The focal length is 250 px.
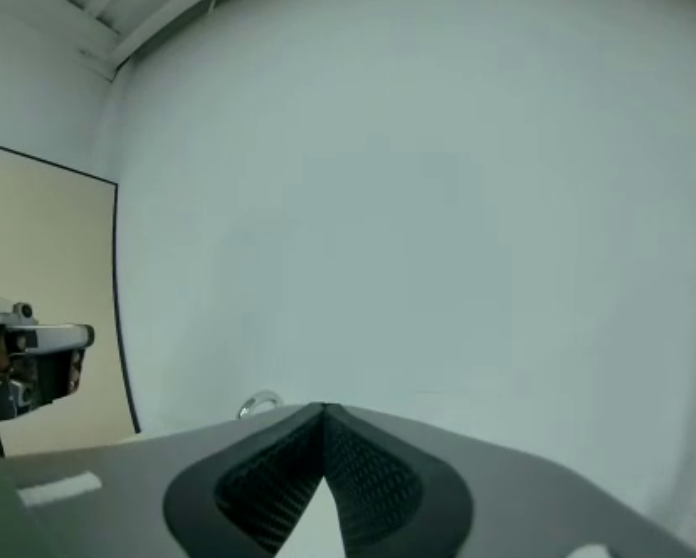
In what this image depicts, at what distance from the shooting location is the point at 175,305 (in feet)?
2.445

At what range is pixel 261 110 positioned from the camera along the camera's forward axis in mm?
706

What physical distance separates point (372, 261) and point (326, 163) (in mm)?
285

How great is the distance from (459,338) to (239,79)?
1.094 metres

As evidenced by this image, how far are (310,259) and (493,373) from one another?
0.491 m

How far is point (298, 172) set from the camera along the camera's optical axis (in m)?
0.648

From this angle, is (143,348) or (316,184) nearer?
(316,184)

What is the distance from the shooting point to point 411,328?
54.3 centimetres

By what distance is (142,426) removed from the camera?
0.776m

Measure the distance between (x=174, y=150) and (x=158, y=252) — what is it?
0.417 meters

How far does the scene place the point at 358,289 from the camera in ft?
1.909

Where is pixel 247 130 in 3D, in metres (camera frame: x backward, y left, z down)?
(-0.712, 0.314, -0.479)

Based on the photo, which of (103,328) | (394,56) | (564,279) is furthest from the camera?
(103,328)

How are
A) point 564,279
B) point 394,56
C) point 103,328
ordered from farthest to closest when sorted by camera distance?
point 103,328 > point 394,56 > point 564,279

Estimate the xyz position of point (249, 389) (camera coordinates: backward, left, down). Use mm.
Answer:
(-644, 270, 308)

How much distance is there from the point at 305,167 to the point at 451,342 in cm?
56.1

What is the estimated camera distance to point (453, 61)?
54.9cm

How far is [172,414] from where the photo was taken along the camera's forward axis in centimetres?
72.6

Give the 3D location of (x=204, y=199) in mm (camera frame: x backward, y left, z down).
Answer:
(-740, 467, -264)

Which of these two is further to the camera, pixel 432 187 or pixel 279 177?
pixel 279 177

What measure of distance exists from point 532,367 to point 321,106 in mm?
839

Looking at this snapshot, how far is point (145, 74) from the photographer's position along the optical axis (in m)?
0.980

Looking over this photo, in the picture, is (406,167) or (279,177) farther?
(279,177)
